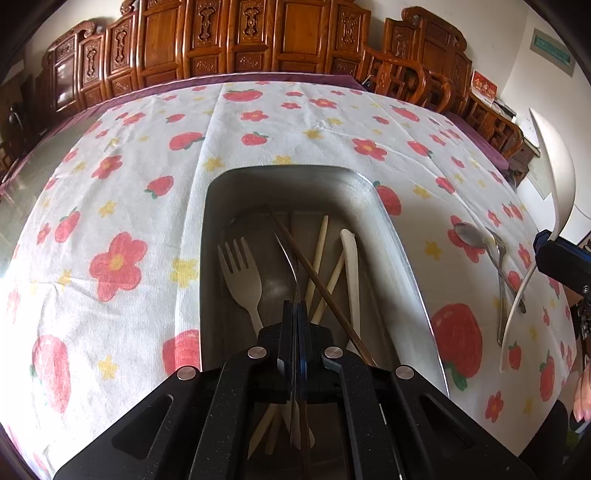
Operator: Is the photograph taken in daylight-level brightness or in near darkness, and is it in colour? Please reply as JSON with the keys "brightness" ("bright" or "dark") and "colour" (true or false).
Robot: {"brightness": "bright", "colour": true}
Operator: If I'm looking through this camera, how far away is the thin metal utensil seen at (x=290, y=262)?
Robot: 17.4cm
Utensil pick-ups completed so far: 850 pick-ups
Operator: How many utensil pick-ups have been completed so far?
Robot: 850 pick-ups
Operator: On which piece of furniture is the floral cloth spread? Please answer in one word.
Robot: Table
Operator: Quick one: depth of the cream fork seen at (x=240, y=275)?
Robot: 15.9cm
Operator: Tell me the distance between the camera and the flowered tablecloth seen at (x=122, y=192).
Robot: 20.1cm
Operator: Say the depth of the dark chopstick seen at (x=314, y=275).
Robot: 16.0cm
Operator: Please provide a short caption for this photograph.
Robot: Robot gripper over a tray of utensils
